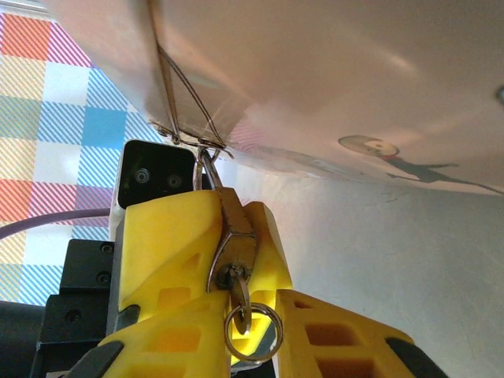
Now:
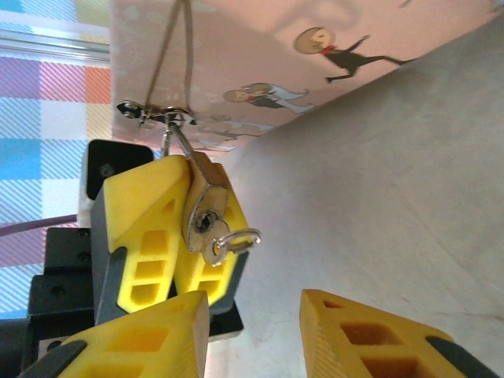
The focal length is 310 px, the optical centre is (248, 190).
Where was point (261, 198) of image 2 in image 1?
[345, 201]
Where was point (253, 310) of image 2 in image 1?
hidden
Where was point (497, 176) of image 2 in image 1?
out of view
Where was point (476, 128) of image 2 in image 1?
out of view
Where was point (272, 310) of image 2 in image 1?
hidden
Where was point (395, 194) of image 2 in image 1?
out of view
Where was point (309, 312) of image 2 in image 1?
on the gripper
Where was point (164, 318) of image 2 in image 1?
on the gripper
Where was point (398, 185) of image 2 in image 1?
out of view
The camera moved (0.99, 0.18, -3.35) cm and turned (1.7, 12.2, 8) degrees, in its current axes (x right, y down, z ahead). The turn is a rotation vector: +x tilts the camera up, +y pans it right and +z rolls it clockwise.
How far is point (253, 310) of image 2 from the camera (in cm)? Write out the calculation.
In image 1: hidden, so can't triangulate
Depth by eye ≈ 27.2 cm
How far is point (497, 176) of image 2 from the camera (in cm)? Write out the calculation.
In image 1: out of view, so can't triangulate
Depth by eye ≈ 9.6 cm
